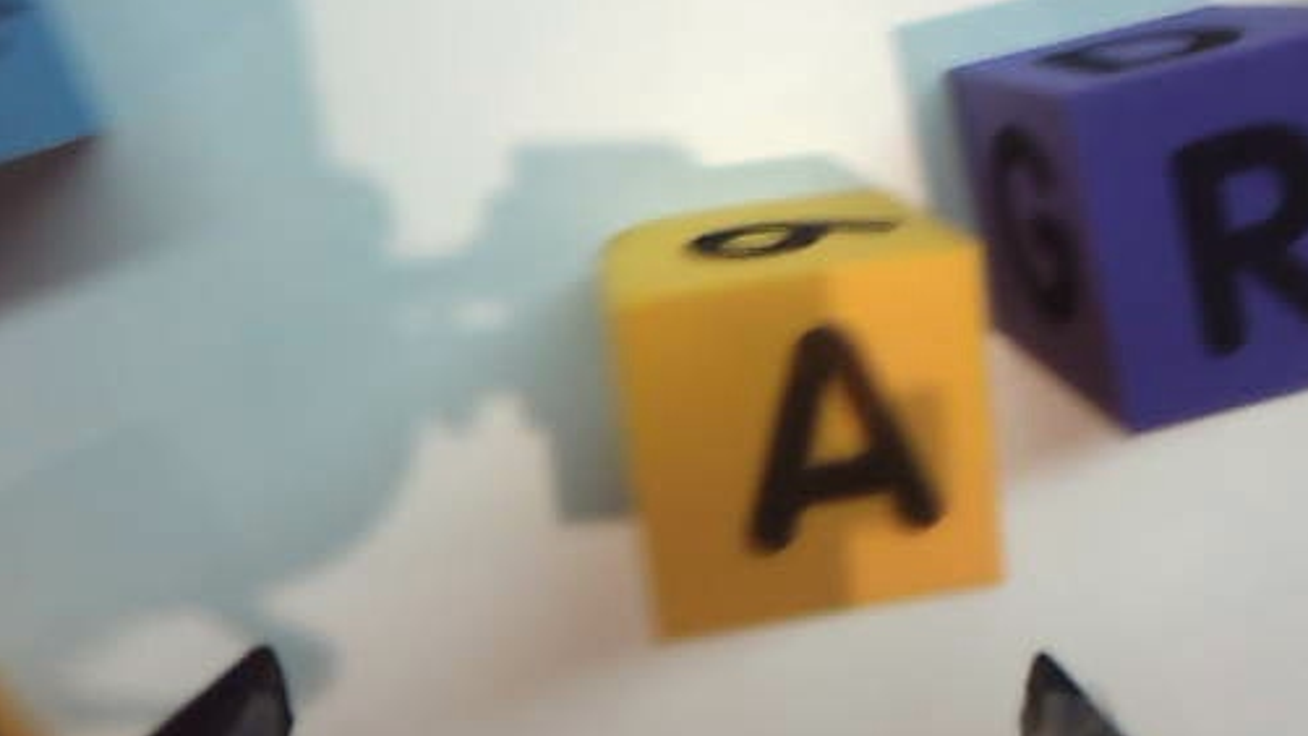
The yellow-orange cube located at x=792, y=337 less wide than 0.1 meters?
yep
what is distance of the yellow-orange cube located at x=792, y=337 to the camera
About 15.2 centimeters from the camera.
